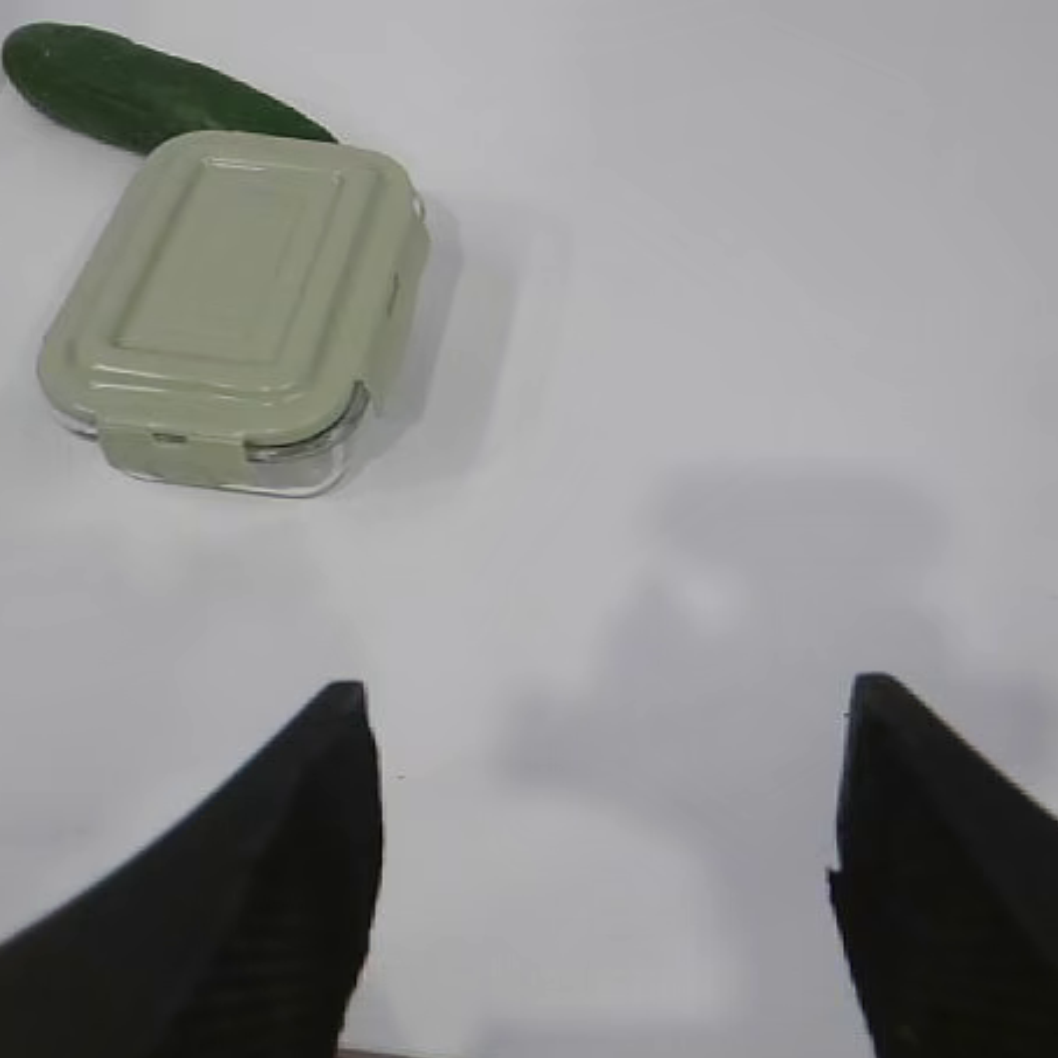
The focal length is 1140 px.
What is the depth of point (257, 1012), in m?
0.082
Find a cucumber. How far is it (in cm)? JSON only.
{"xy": [115, 92], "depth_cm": 48.1}
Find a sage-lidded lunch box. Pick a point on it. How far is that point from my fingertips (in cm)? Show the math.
Where the fingertips would meet: pixel (604, 756), depth ≈ 12.1 cm
Sage-lidded lunch box: pixel (229, 332), depth ≈ 37.1 cm
Ahead = object depth - fingertip depth = 37.1 - 12.1 = 25.0 cm
Right of the fingertips ≈ -12.3 cm
Down from the fingertips ≈ -8.5 cm
Straight-line distance = sqrt(ahead^2 + right^2 + down^2) = sqrt(25.0^2 + (-12.3)^2 + (-8.5)^2) = 29.1 cm
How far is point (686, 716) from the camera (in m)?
0.365
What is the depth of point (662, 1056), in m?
0.308
